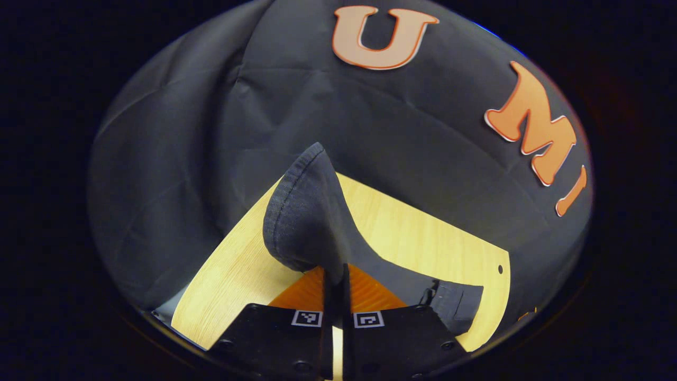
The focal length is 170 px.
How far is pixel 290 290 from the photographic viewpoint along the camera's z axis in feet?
0.30

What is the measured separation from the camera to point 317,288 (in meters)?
0.10

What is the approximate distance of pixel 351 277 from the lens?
125 mm

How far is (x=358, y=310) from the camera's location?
7.6 centimetres

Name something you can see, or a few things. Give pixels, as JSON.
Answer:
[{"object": "cuffs", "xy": [304, 217]}, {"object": "legs", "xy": [408, 278]}]

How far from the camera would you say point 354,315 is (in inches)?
2.71

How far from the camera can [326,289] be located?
10.5cm

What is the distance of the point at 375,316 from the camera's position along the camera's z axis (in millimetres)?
65

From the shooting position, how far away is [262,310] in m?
0.06

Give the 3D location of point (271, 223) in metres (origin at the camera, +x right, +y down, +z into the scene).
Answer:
(-0.046, 0.022, 0.109)
